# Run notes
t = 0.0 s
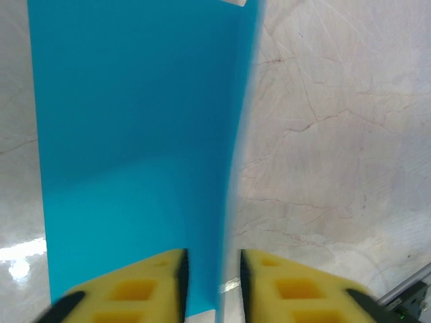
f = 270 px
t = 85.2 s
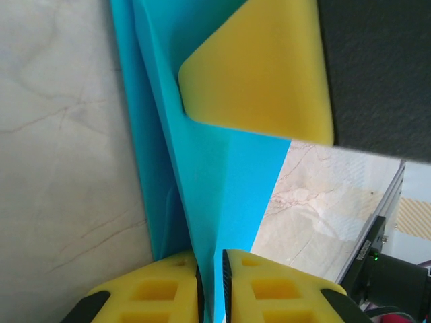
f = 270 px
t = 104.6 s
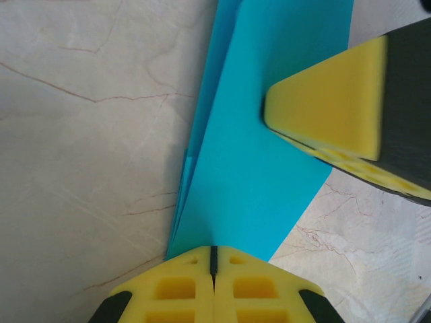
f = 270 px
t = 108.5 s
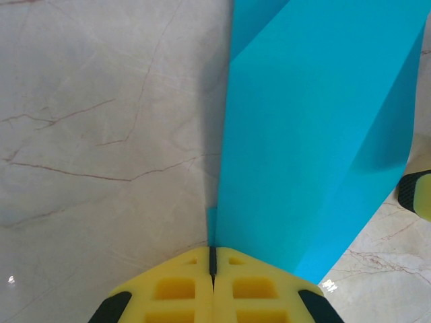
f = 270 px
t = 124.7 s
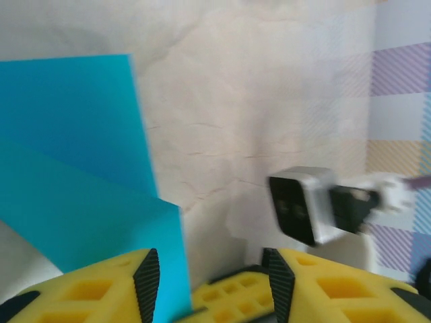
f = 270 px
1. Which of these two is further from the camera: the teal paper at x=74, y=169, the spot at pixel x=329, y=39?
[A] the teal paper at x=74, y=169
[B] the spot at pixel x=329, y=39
B
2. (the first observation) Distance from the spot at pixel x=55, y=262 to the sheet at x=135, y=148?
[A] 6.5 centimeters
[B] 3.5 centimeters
A
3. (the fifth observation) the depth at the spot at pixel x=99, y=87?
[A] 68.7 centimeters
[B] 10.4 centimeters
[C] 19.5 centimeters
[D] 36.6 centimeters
B
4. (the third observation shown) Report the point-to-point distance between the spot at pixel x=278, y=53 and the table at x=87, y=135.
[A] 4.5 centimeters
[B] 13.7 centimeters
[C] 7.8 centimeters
C
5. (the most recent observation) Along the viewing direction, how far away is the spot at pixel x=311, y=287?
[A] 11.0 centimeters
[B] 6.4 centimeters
B
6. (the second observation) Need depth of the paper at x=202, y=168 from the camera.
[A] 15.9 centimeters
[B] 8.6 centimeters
B
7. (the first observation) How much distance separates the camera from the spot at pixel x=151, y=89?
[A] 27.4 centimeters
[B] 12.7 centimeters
B
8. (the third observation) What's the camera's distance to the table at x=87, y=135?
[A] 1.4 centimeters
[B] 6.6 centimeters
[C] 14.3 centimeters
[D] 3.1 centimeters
B
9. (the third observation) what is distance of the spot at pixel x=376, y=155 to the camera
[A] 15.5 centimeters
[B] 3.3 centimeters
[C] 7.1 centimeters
C
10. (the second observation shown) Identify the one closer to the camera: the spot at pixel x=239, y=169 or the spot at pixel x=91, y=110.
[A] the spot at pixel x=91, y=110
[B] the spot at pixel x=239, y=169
A
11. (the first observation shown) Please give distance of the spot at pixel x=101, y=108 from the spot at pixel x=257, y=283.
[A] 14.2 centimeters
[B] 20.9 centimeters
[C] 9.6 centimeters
C
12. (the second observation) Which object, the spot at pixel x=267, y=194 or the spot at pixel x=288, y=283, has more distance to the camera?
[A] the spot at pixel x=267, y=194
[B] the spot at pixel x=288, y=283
A
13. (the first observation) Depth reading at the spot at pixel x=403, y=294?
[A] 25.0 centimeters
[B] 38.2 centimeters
B
